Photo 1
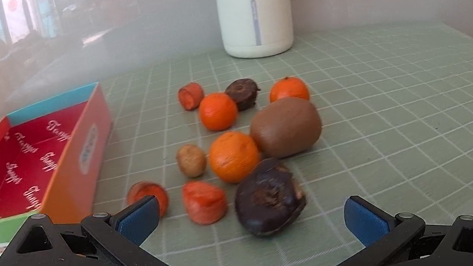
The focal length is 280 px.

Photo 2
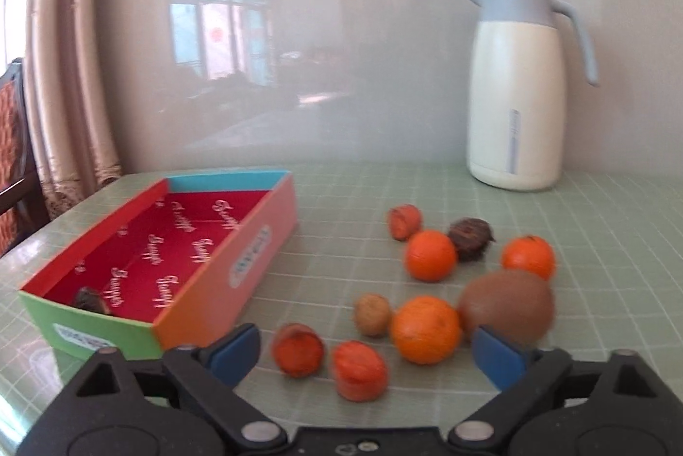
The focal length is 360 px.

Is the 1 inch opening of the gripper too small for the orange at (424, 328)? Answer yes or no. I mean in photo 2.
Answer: yes
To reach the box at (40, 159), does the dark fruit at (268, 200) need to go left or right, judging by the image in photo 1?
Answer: left
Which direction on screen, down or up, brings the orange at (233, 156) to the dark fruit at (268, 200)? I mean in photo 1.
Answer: down
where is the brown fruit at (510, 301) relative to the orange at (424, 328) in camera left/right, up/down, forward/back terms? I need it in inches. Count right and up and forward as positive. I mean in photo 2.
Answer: [1.9, 0.5, 0.1]
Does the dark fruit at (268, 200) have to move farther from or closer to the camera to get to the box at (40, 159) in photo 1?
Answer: farther
